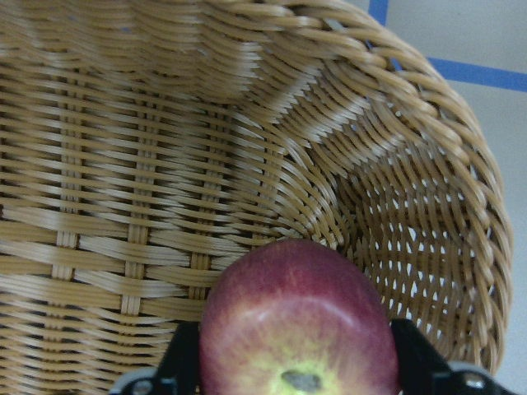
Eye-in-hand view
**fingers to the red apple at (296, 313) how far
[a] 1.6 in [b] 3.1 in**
[a] 1.6 in

